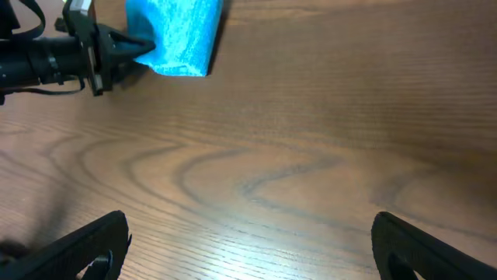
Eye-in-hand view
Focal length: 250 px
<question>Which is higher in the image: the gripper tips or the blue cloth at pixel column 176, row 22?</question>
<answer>the blue cloth at pixel column 176, row 22</answer>
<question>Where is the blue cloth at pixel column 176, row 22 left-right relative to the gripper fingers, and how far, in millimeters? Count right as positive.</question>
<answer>-100</answer>
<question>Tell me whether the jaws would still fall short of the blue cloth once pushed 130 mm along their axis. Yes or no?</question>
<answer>yes</answer>
